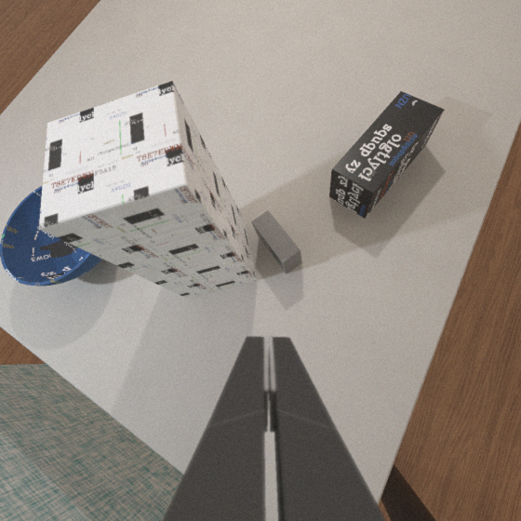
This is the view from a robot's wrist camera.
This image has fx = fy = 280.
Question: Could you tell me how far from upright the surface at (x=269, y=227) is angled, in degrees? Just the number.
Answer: 90

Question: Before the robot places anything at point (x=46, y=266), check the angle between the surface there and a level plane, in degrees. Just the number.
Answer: 52

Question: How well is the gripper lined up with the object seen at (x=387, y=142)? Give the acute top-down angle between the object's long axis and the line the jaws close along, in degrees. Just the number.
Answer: 49

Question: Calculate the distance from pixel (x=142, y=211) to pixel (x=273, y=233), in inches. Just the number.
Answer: 6.6

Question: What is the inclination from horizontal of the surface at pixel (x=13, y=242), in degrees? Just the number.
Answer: 72

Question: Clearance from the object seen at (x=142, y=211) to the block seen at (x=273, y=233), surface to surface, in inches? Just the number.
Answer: 0.5

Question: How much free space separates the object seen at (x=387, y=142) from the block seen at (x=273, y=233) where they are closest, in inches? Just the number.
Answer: 3.2

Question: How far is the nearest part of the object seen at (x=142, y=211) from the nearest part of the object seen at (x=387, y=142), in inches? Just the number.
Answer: 4.5

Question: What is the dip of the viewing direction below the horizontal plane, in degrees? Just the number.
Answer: 68

